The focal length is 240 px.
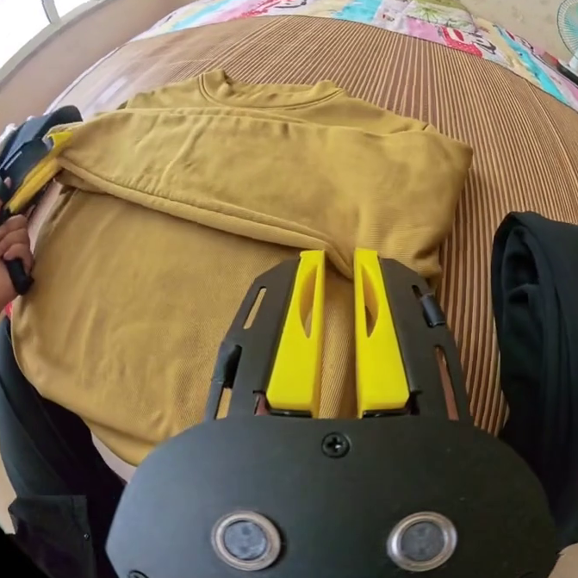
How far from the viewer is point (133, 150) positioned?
266mm

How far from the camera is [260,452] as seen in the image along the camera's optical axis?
49mm

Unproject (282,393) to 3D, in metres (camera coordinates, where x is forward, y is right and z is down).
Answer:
(0.066, -0.003, 0.029)

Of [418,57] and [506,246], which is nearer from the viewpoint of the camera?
[506,246]

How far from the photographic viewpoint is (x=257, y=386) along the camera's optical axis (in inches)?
2.69

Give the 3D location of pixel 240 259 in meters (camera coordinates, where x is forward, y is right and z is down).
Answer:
(0.211, -0.043, -0.025)

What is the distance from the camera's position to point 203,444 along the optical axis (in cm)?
5.1

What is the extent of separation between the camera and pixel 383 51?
341 mm

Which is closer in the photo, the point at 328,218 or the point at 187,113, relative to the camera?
the point at 328,218

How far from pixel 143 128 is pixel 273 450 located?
41.2 centimetres

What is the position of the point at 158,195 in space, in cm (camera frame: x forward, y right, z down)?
(23.6, -14.6, -9.5)

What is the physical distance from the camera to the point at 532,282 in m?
0.127

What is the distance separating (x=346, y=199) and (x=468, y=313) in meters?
0.155

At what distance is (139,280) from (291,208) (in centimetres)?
16.5

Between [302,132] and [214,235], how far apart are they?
15.0 cm

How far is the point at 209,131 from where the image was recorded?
0.255 meters

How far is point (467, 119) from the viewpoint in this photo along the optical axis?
0.260 metres

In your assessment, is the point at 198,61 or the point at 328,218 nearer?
the point at 328,218

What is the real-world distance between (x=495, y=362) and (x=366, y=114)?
1.088 ft

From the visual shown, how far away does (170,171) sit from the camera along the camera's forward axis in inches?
9.68

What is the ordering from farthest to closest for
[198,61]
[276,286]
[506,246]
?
[198,61] → [506,246] → [276,286]

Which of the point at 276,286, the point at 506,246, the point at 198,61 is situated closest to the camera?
the point at 276,286

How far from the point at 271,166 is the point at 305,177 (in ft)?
0.126
